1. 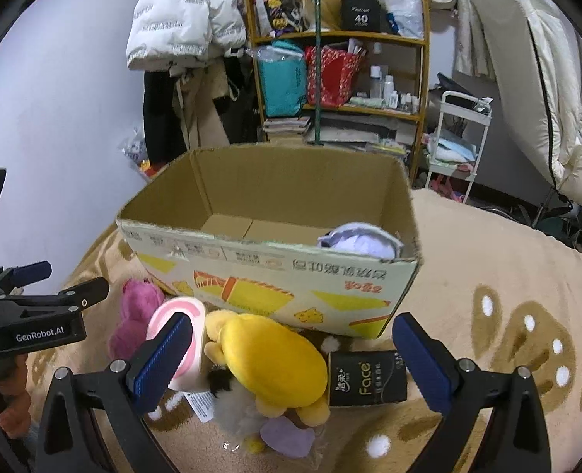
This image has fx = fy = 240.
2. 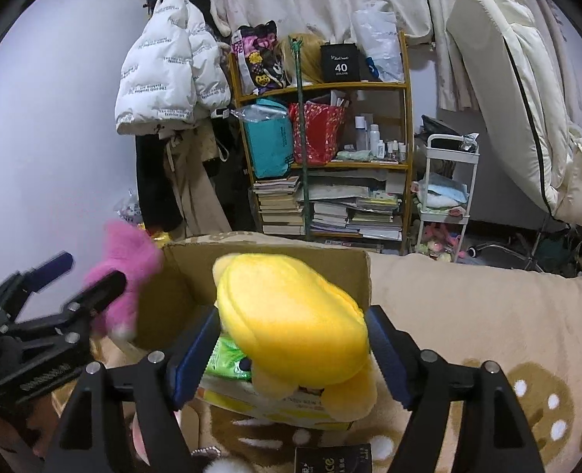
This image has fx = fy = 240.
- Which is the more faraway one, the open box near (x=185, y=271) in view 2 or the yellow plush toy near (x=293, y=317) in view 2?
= open box
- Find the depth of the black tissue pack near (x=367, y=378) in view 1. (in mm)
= 149
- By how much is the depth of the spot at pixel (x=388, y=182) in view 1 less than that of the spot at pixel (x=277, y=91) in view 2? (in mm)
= 575
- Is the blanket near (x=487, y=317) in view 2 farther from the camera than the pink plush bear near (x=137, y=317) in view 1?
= Yes.
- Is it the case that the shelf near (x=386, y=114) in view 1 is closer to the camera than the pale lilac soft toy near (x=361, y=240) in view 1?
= No.
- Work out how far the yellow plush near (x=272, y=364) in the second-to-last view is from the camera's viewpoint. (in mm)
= 134
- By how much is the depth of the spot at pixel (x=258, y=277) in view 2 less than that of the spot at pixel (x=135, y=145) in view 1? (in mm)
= 744
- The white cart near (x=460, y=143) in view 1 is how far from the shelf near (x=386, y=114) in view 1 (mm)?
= 312
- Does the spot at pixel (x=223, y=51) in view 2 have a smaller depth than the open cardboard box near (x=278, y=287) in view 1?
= No.
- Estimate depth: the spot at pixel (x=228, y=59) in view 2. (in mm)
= 746
